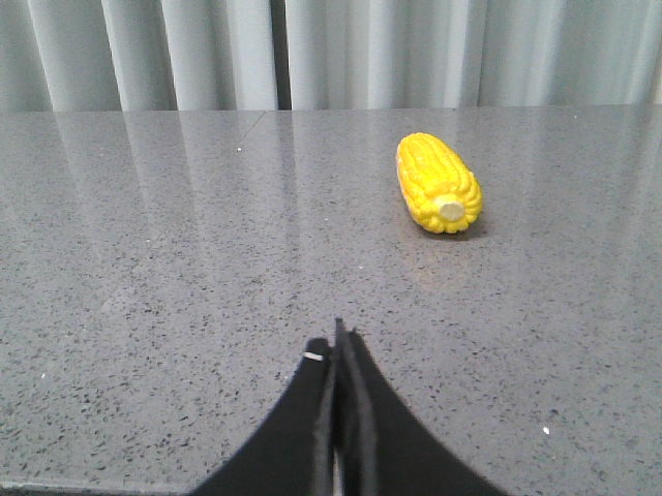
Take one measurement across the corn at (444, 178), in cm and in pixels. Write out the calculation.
True size: about 5.0 cm
Edge pixels: (403, 197), (469, 168)
Apparent size = sqrt((469 - 403)^2 + (197 - 168)^2) = 72 px
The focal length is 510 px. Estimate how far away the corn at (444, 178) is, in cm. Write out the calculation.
Depth = focal length * true size / apparent size = 510 * 5.0 / 72 = 35.4 cm
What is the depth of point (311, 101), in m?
0.756
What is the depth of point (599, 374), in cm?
23.3
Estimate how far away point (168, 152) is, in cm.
57.2
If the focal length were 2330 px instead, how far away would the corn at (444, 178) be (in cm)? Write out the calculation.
Depth = focal length * true size / apparent size = 2330 * 5.0 / 72 = 161.8 cm
